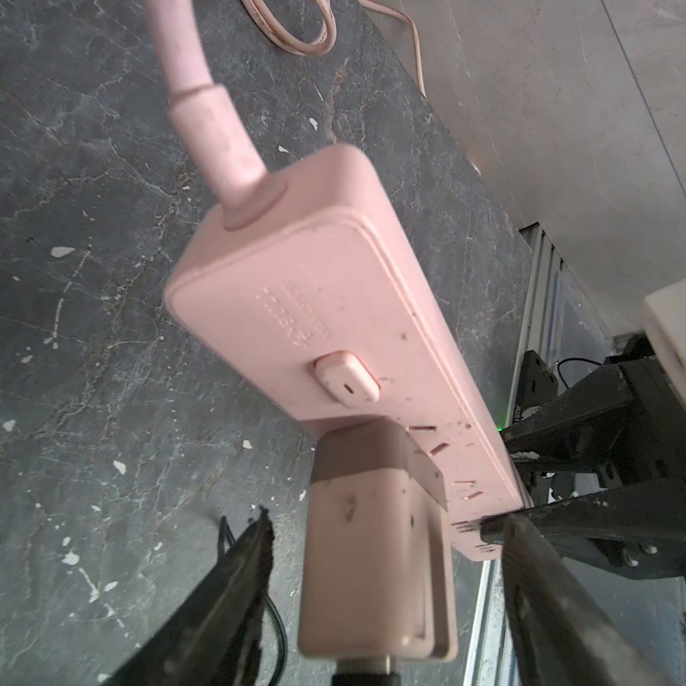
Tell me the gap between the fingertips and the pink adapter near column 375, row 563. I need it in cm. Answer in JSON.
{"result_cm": 2.1}

